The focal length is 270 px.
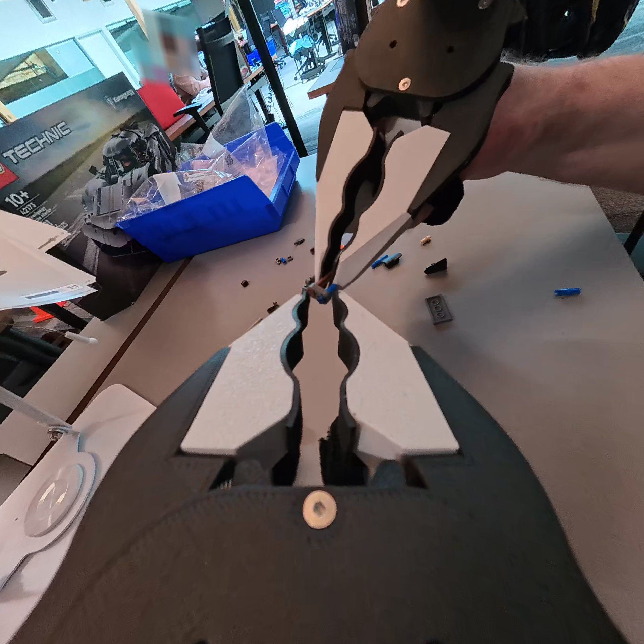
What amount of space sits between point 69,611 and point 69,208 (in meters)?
0.563

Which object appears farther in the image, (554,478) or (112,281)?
(112,281)

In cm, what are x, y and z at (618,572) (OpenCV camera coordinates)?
(14.5, 12.2, 13.2)

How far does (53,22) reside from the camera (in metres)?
4.673

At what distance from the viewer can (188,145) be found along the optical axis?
54.4cm

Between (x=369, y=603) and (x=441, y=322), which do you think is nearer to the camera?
(x=369, y=603)

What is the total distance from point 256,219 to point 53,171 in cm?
30.3

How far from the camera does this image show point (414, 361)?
88 millimetres

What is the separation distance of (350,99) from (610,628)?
8.13 inches

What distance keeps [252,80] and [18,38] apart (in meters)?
4.915

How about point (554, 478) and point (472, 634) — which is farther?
point (554, 478)

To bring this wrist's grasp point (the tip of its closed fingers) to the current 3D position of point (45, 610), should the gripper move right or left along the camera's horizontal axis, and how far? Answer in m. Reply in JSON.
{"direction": "left", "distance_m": 0.042}

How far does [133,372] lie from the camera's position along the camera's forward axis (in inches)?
14.54

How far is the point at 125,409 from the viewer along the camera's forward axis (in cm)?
32.6

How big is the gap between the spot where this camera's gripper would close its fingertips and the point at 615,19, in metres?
2.116

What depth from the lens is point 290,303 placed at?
0.120 m

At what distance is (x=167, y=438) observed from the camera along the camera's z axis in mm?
65

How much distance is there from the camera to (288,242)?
0.431 meters

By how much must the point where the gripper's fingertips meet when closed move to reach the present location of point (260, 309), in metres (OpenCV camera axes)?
(-0.081, -0.001, 0.203)

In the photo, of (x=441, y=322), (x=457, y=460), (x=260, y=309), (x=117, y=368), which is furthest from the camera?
(x=117, y=368)

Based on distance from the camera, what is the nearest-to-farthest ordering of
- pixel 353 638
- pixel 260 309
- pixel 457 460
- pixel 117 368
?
pixel 353 638 < pixel 457 460 < pixel 260 309 < pixel 117 368

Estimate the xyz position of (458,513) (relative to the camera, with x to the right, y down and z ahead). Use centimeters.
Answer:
(2.5, 3.4, 4.9)

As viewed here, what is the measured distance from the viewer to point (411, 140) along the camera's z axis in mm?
139

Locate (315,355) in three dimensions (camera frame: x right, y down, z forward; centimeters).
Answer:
(-0.7, 3.5, 27.7)

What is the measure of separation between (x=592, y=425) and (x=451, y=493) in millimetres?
184

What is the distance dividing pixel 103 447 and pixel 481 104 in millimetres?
434

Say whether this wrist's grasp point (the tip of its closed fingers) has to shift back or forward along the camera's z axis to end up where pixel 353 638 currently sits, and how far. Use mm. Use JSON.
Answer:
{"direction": "back", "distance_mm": 115}
